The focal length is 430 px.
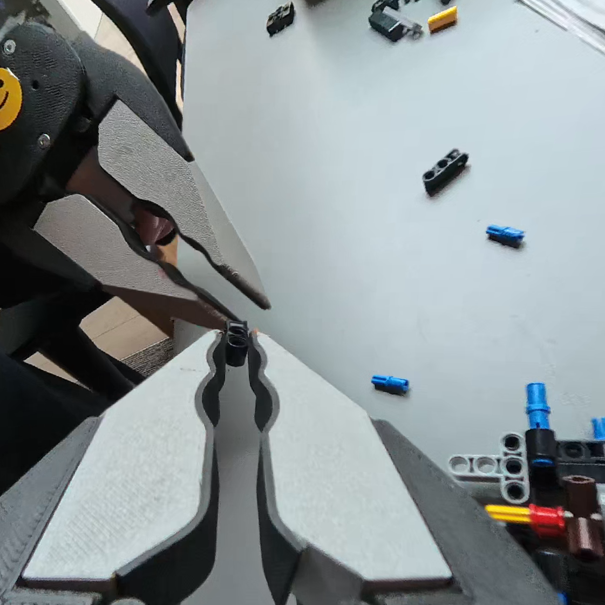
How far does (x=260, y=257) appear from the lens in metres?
0.286

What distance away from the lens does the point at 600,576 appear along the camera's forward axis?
0.127 metres

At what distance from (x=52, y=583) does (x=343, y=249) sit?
22.3 centimetres

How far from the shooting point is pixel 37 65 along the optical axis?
182mm

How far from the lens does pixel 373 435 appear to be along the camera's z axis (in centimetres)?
9.1

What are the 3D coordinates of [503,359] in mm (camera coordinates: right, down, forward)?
(77, 25, 183)

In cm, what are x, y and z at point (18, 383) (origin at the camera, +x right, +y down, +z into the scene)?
(-18.8, 5.4, 25.7)

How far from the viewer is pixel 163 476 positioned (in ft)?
0.240

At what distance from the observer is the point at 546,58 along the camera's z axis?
271mm

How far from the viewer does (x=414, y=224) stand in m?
0.245

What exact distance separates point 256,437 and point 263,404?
0.364 ft

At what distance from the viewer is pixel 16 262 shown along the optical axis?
1.085 feet

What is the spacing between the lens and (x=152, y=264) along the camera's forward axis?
0.572 feet

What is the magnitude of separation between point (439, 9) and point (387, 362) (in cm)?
26.3

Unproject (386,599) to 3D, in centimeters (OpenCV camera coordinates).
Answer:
(1.2, 4.3, 5.8)
